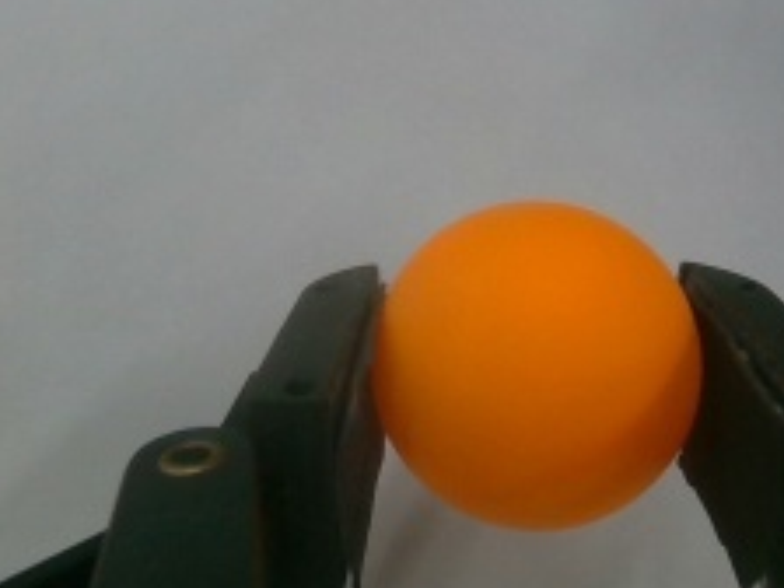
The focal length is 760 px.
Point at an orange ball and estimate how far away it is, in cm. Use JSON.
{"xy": [540, 348], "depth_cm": 6.9}
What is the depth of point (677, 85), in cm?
21.5
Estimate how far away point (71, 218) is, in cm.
15.9
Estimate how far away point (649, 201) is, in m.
0.19
